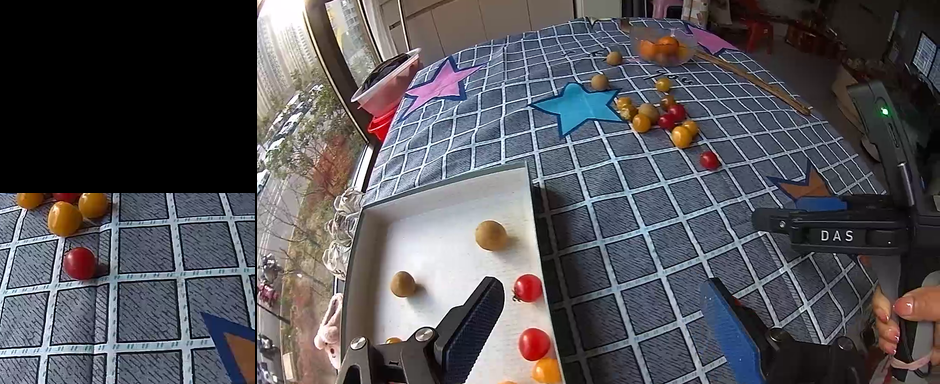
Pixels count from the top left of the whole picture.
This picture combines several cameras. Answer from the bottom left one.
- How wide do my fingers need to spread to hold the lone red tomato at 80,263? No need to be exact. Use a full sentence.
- The width of the lone red tomato at 80,263 is 2 cm.
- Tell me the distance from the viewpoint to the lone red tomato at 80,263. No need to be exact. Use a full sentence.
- Seen from the camera, the lone red tomato at 80,263 lies at a depth of 17 cm.
